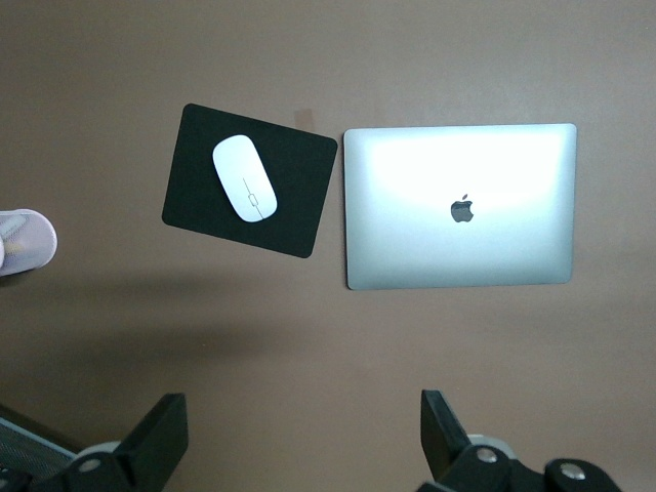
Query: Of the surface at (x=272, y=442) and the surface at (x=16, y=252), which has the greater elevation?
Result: The surface at (x=16, y=252)
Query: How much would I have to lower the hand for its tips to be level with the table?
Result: 37.5 centimeters
